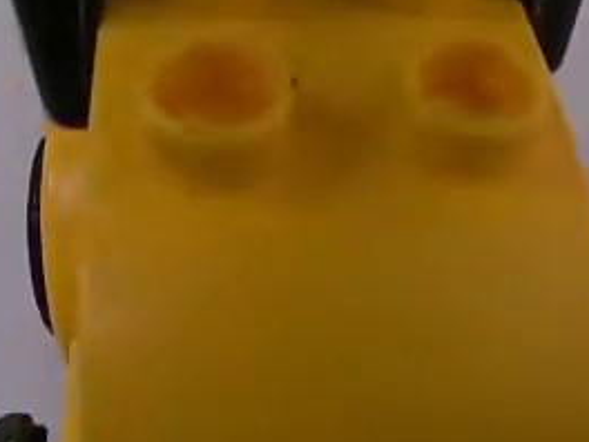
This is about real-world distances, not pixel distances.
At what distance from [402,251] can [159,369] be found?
16mm

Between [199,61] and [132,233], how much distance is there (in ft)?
0.041

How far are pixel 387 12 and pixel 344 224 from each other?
0.019m

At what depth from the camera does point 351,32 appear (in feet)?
0.207

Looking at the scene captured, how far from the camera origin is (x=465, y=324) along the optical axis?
53 mm

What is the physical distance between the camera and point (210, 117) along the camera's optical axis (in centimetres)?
5.6

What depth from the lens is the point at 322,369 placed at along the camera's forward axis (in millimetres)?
52

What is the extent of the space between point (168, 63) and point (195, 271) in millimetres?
14

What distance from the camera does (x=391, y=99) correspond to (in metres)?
0.059

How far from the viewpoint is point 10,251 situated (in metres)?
0.128

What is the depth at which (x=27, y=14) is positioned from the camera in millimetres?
63

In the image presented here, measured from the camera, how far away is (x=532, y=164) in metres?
0.056

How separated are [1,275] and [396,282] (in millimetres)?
87

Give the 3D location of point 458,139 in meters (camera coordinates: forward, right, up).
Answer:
(0.055, 0.010, 0.005)

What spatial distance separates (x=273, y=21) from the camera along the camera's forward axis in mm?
64

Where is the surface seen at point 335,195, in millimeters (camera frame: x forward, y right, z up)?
(55, 3, 2)

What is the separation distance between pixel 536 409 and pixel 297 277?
0.053ft

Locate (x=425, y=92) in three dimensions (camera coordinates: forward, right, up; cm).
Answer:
(5.7, 0.9, 0.9)
